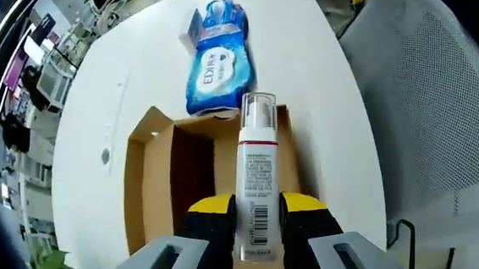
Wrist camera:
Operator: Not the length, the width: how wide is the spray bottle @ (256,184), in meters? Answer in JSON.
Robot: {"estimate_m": 0.026}
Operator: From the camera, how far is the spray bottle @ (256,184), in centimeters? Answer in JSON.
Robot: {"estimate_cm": 10.4}
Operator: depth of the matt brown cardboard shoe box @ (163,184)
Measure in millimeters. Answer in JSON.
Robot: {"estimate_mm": 201}
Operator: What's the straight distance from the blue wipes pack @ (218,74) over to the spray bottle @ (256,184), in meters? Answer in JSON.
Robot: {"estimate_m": 0.247}
